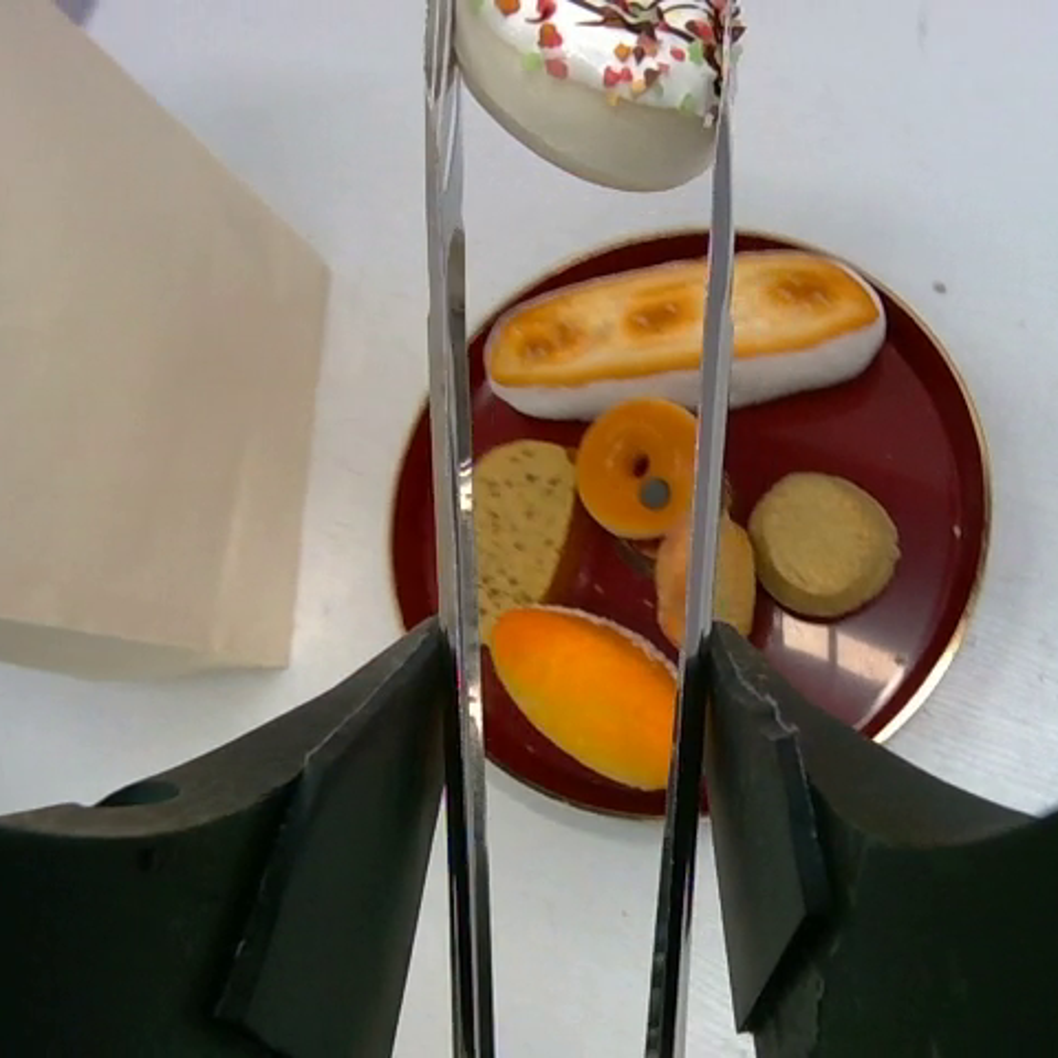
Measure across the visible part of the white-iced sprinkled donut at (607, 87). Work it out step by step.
Actual size: about 4.7 cm
Edges: (474, 95), (717, 95)
Size in the image = 717 - 474 = 243 px
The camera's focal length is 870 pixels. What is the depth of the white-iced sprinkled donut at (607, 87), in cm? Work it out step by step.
Depth = focal length * actual size / size in the image = 870 * 4.7 / 243 = 16.8 cm
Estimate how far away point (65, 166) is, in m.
0.343
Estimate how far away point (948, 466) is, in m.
0.412
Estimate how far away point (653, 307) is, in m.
0.428
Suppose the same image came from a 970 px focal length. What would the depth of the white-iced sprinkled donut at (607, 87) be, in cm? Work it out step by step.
Depth = focal length * actual size / size in the image = 970 * 4.7 / 243 = 18.8 cm
